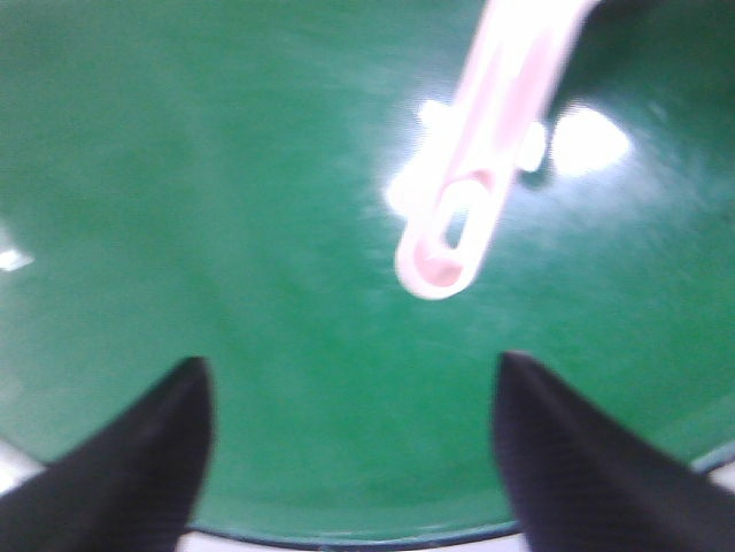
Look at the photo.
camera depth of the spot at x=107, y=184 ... 43.5 cm
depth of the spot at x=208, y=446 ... 11.2 cm
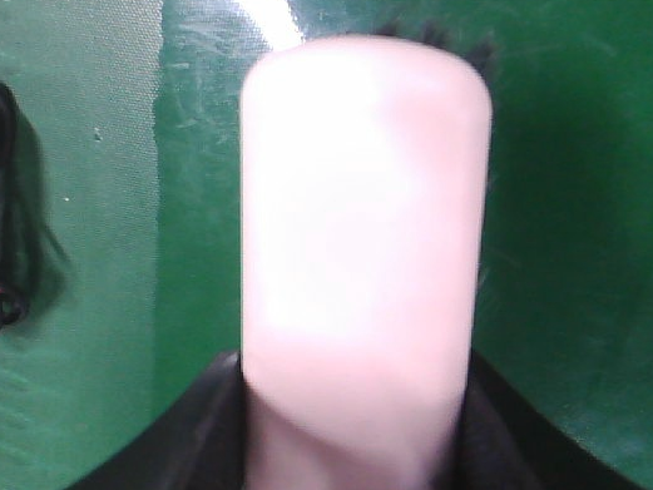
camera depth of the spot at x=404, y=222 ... 9.8 cm
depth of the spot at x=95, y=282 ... 25.5 cm
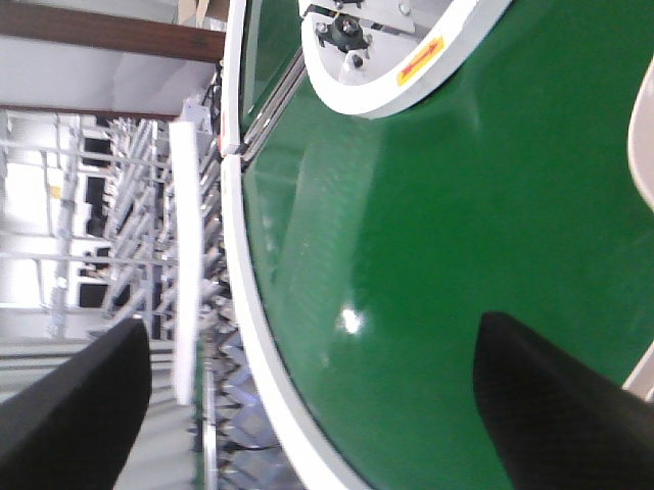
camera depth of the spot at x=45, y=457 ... 7.1 cm
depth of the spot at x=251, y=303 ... 107.1 cm
